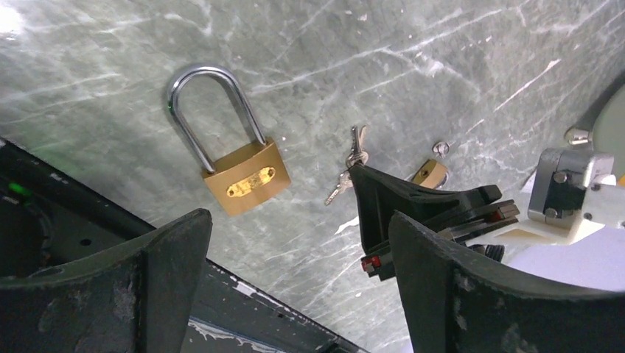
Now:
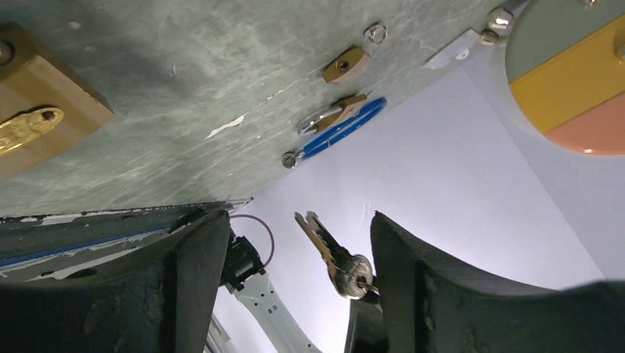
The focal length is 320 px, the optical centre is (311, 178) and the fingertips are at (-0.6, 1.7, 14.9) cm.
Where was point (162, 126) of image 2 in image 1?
[310, 211]
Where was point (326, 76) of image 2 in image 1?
[415, 183]
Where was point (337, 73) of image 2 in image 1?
[421, 179]
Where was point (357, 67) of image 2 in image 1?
[434, 173]
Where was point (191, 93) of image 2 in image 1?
[325, 186]
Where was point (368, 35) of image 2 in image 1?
[436, 151]
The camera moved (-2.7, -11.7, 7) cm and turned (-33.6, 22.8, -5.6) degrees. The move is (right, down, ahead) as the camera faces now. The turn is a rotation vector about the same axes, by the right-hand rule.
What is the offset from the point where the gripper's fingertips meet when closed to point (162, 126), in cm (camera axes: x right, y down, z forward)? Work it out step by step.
In image 1: (310, 211)
Lens distortion: small
Corrected for the turn = (310, 211) rotated by (33.6, -22.8, 5.6) degrees = (169, -8)
Shift in y = -8 - 126 = -134 px
Pixels from centre = -8 - 178 = -186 px
Depth = (focal length × move down - pixels from centre × move ahead) / shift = (320 × (-11.7) - (-186) × 7) / (-134) = (-3744 - (-1302)) / (-134) = -2442 / (-134) = 18.2 cm
Right of the camera = (x - centre x) × depth / focal length = (162 - 311) × 18.2 / 320 = -8.5 cm
Down from the camera = (y - centre y) × depth / focal length = (126 - 178) × 18.2 / 320 = -3.0 cm
From the fingertips = (right, down, depth) - fingertips = (-8.5, -3.0, 18.2) - (-0.6, 1.7, 14.9) = (-7.9, -4.7, 3.3) cm
Between the fingers? no
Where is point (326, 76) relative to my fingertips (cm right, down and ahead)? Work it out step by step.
In image 1: (415, 183)
Lens distortion: small
Corrected for the turn = (415, 183) rotated by (33.6, -22.8, 5.6) degrees = (296, -19)
Shift in y = -19 - 76 = -95 px
Pixels from centre = -19 - 178 = -197 px
Depth = (focal length × move down - pixels from centre × move ahead) / shift = (320 × (-11.7) - (-197) × 7) / (-95) = (-3744 - (-1379)) / (-95) = -2365 / (-95) = 24.9 cm
Right of the camera = (x - centre x) × depth / focal length = (326 - 311) × 24.9 / 320 = 1.2 cm
Down from the camera = (y - centre y) × depth / focal length = (76 - 178) × 24.9 / 320 = -7.9 cm
From the fingertips = (right, down, depth) - fingertips = (1.2, -7.9, 24.9) - (-0.6, 1.7, 14.9) = (1.8, -9.6, 10.0) cm
Between the fingers? no
